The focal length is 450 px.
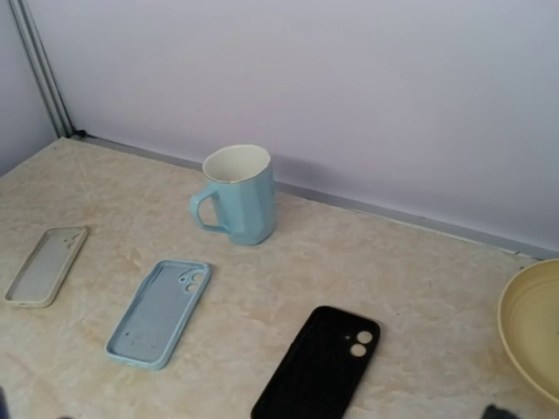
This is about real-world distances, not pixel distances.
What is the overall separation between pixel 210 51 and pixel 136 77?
18.4 centimetres

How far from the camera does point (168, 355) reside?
0.446 meters

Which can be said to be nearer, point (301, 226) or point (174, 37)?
point (301, 226)

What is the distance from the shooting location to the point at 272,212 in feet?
1.818

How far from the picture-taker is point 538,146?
1.518 ft

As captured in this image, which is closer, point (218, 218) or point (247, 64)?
point (218, 218)

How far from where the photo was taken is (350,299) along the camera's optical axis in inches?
19.17

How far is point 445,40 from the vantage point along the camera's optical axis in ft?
1.481

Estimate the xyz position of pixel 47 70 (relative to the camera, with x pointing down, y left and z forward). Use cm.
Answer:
(-29.9, 48.7, 86.8)

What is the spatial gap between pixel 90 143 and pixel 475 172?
72.2 centimetres

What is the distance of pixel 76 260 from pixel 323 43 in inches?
17.30

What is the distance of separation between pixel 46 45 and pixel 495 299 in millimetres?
914

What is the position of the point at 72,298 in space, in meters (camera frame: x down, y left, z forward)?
(0.112, 0.257, 0.531)

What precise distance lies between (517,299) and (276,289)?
268mm

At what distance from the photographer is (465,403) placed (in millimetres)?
372

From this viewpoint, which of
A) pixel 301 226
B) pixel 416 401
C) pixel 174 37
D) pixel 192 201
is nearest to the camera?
pixel 416 401

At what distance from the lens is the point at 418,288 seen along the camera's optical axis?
48.7 cm

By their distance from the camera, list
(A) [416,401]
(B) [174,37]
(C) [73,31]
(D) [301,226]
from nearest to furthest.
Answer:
(A) [416,401] → (D) [301,226] → (B) [174,37] → (C) [73,31]

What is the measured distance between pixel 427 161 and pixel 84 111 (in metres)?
0.705

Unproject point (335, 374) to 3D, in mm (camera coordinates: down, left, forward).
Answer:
(159, -58, 412)

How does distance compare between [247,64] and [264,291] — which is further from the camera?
[247,64]

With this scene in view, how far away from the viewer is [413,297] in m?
0.479

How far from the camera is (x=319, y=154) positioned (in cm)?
63.7
